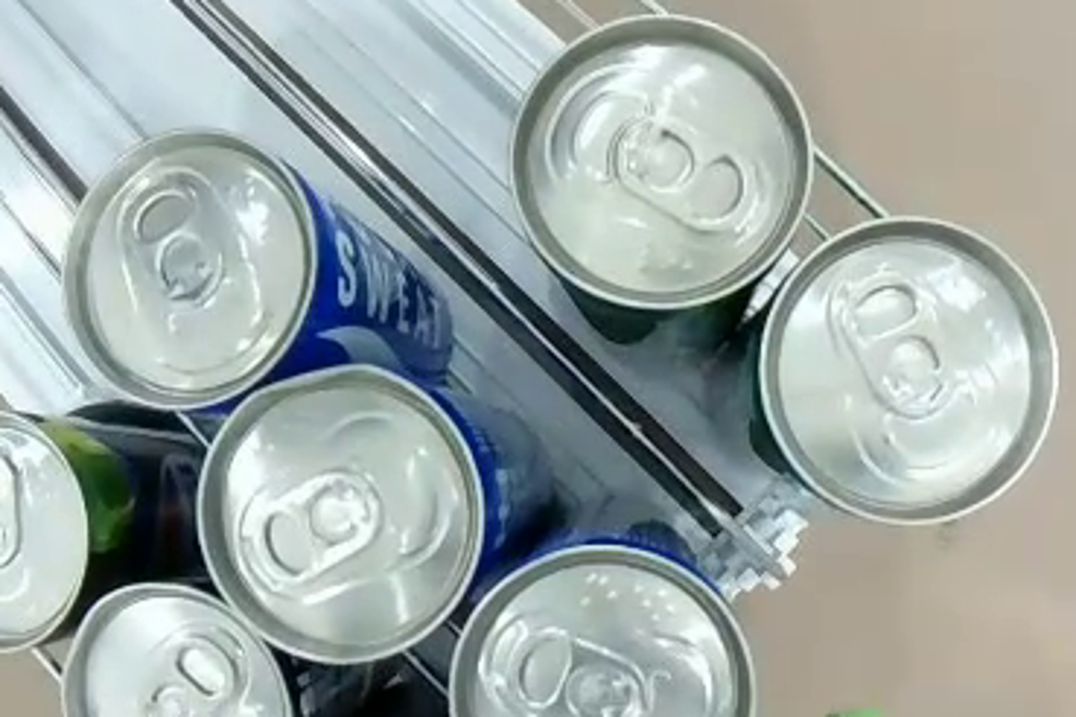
[request] Pulling the blue Pocari Sweat can at (220, 281) toward the side edge of the photo it's farthest from: right or left?
[reply] right
[request] Suppose the robot is aiming for the green can at (660, 155) but is positioned above the blue Pocari Sweat can at (220, 281) by mistake. To fix this, should it move right or left?
[reply] right
[request] If you slide a card upward over the picture from the bottom, which of the green can at (660, 155) or the blue Pocari Sweat can at (220, 281) disappears later?
[reply] the green can
[request] Moving your eyes downward from the top of the picture, which do you hit first: the green can at (660, 155) or the blue Pocari Sweat can at (220, 281)?
[reply] the green can
